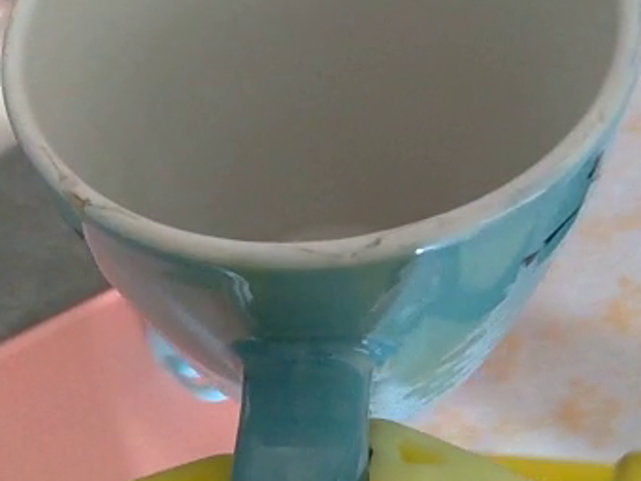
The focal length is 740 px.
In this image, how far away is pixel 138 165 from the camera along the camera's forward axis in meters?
0.125

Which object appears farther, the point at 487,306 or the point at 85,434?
the point at 85,434

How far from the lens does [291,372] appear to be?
0.268 ft

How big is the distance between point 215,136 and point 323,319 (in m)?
0.070

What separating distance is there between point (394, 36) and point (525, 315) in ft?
1.816

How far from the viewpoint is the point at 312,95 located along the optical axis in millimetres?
145

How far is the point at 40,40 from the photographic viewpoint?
0.098m

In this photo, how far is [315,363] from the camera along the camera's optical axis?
0.083 meters

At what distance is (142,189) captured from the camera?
0.413 ft

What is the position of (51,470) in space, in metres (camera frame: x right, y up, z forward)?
(-0.157, -0.134, 0.432)

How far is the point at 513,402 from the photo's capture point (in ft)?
2.169

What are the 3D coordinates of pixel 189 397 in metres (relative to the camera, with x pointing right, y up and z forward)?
(-0.097, -0.115, 0.550)

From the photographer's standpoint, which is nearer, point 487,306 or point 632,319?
point 487,306

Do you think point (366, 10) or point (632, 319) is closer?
point (366, 10)

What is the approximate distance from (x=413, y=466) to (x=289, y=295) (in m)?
0.022

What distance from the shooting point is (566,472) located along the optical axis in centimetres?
18.4

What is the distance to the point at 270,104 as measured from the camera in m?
0.145

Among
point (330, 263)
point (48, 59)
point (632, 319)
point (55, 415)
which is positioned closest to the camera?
point (330, 263)

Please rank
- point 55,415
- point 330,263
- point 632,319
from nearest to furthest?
point 330,263 < point 55,415 < point 632,319

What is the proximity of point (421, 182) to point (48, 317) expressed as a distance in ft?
1.225

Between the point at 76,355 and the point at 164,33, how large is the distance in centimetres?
38.5

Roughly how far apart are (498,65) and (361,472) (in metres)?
0.076

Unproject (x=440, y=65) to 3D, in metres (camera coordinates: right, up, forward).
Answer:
(0.022, 0.032, 0.134)
